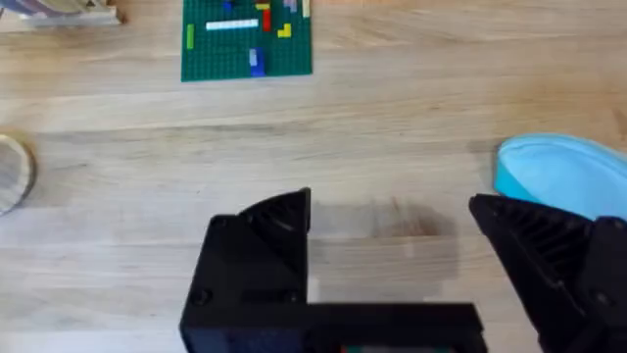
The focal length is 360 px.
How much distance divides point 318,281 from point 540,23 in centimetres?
40.7

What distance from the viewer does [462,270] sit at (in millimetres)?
381

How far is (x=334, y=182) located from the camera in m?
0.407

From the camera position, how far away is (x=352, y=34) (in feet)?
1.453

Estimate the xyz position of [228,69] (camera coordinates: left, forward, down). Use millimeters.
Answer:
(101, 441, -137)

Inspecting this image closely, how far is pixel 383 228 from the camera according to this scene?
39.4 centimetres

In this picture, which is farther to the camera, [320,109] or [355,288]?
[320,109]

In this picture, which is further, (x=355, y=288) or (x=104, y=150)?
(x=104, y=150)

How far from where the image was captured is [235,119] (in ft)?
1.408

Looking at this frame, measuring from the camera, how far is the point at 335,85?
43.1cm

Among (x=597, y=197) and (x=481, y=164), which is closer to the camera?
(x=597, y=197)

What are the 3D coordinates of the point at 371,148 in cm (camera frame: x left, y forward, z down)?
(-7.1, 41.3, -3.7)

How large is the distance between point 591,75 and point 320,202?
0.350 metres

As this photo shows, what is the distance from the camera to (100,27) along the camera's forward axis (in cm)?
46.7

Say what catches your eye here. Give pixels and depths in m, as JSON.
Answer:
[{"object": "green brick plate", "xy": [248, 36], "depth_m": 0.447}, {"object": "bag", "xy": [558, 176], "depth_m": 0.338}]

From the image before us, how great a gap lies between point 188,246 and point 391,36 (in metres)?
0.347

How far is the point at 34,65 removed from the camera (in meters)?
0.465

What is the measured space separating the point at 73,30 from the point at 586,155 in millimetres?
600
